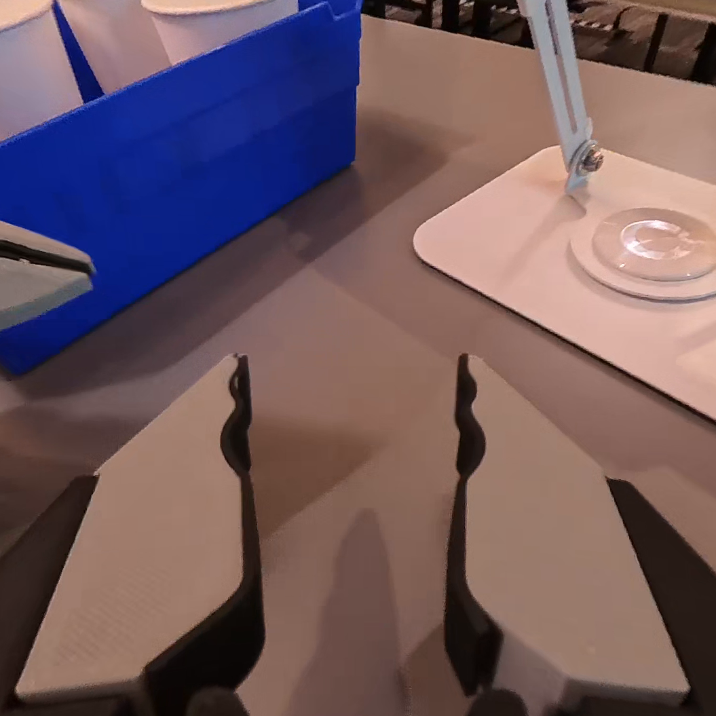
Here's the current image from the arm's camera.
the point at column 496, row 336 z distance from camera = 27.4 cm.
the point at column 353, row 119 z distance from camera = 38.5 cm.
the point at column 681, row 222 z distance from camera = 30.7 cm.
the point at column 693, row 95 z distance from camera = 43.9 cm.
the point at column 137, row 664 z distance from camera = 6.0 cm.
